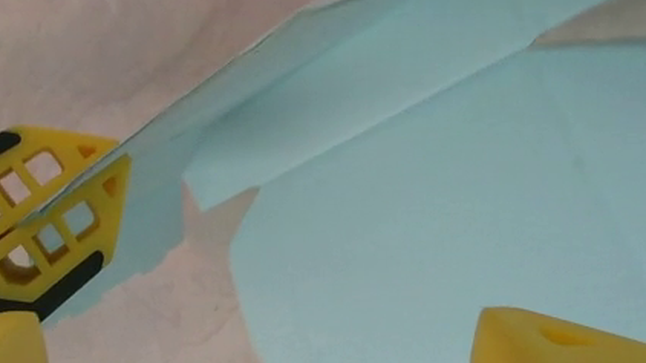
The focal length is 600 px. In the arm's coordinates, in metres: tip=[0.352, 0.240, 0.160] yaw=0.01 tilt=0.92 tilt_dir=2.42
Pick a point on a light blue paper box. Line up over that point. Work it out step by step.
Light blue paper box: at (449, 169)
Where the gripper would land: (569, 250)
Gap right in the image ≈ -0.041 m
Gap up in the image ≈ 0.027 m
Image right, in the arm's axes = (cos(yaw), sin(yaw)) = (cos(0.01), sin(0.01)) = (1.000, 0.010)
Image up, in the arm's axes = (-sin(yaw), cos(yaw)) = (-0.010, 1.000)
Move = gap right * image right + gap up * image up = -0.041 * (1.000, 0.010) + 0.027 * (-0.010, 1.000) = (-0.041, 0.027) m
New position = tip + move = (0.352, 0.240) + (-0.041, 0.027) = (0.311, 0.267) m
Distance to move = sqrt((-0.041)^2 + 0.027^2) = 0.049 m
Lined up already (within 0.02 m)? 0.049 >= 0.02, so no
